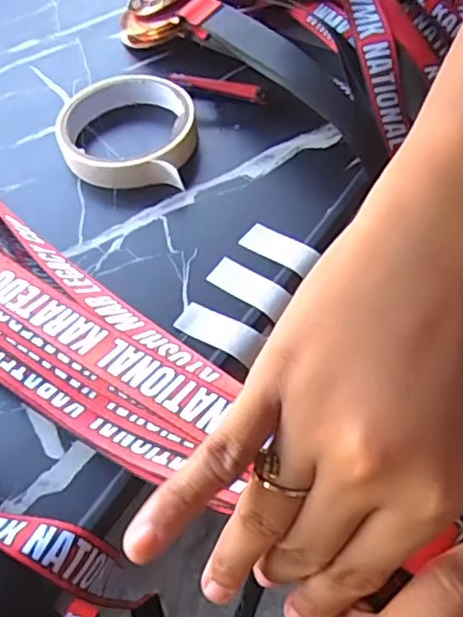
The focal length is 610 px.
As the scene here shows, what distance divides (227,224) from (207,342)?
8.2 cm

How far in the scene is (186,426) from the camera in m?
0.239

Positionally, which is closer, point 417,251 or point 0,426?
point 417,251

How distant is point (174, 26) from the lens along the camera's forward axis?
44.7 cm

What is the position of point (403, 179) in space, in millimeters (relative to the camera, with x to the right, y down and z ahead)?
(51, -38, 178)

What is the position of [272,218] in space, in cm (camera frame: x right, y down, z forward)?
(2.5, -5.3, 36.0)

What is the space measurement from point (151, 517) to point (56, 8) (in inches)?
19.24

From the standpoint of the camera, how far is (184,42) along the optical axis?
452mm

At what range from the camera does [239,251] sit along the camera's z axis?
347 mm

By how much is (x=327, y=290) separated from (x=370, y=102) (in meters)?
0.237

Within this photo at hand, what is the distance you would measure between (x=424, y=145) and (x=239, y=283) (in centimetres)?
16.9

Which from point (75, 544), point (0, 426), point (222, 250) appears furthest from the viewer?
point (222, 250)

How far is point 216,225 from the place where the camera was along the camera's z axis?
1.178 feet

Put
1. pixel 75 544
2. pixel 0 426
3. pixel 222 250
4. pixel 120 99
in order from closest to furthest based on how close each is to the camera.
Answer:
pixel 75 544
pixel 0 426
pixel 222 250
pixel 120 99

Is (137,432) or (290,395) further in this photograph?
(137,432)

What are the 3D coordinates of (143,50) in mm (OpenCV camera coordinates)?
(-67, -197, 470)

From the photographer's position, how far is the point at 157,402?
24.6 cm

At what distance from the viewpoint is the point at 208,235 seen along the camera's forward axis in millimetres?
355

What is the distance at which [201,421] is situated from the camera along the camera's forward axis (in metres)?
0.240

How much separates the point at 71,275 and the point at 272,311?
108 millimetres

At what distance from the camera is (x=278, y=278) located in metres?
0.332

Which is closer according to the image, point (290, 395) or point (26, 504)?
point (290, 395)

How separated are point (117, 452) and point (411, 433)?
14.3 cm
